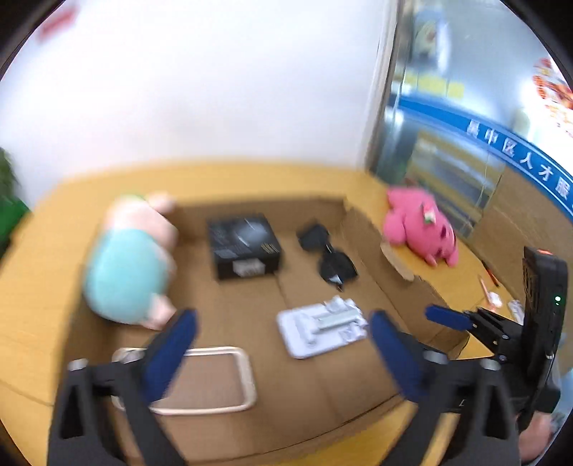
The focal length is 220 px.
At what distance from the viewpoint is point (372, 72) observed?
0.680 m

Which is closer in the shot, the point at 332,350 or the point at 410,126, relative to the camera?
the point at 332,350

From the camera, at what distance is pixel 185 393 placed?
0.175m

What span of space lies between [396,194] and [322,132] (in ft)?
1.372

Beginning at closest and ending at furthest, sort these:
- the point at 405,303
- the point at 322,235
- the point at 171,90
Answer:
1. the point at 405,303
2. the point at 322,235
3. the point at 171,90

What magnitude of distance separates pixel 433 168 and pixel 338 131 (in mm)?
434

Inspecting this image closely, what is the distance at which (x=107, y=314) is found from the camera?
0.580ft

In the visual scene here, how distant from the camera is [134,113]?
526 mm

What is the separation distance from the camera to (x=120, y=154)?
1.950ft

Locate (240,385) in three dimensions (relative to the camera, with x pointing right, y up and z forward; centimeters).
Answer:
(-4.6, -14.8, 19.8)

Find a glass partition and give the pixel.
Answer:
[466,143]

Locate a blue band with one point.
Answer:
(519, 158)

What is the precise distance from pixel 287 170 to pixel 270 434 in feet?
2.493

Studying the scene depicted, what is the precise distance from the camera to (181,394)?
0.565ft

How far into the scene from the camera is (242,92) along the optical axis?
0.626 metres

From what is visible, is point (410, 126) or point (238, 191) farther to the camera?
point (410, 126)

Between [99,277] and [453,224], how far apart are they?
0.959 metres

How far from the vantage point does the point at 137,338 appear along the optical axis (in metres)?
0.208

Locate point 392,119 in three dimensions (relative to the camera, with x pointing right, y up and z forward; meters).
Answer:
(0.510, 0.595, 0.815)
